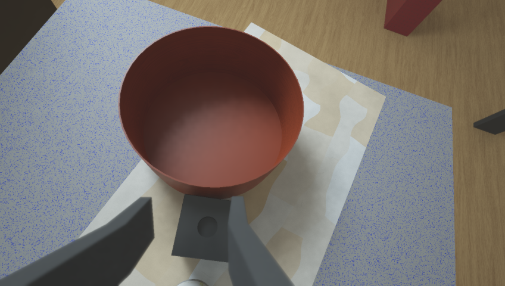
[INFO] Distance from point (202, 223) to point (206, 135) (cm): 14.5
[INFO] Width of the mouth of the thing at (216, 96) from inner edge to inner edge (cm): 21.6
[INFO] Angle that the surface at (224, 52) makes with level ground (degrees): 89
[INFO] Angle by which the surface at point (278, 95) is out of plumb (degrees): 1
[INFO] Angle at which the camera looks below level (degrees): 67
